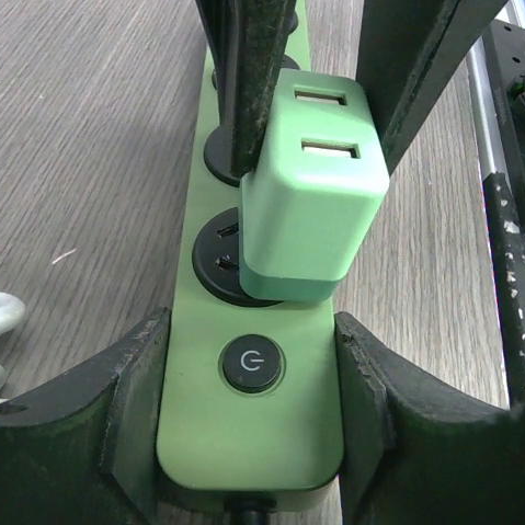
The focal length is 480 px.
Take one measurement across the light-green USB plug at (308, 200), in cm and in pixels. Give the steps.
Actual span ≈ 5.7 cm
Endpoints: (273, 299), (352, 80)
Span in the image = √((352 - 273)² + (299 - 80)²) = 233 px
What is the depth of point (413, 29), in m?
0.10
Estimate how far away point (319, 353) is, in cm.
12.6
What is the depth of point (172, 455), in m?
0.11
